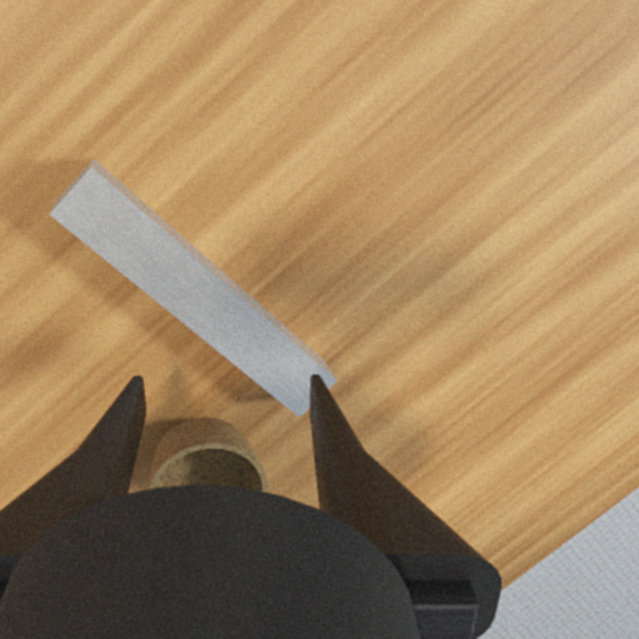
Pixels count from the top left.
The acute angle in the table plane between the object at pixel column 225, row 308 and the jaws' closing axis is 45°.
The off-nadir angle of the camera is 27°.
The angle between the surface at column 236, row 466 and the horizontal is 0°.
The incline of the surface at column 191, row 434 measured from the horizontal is 84°.
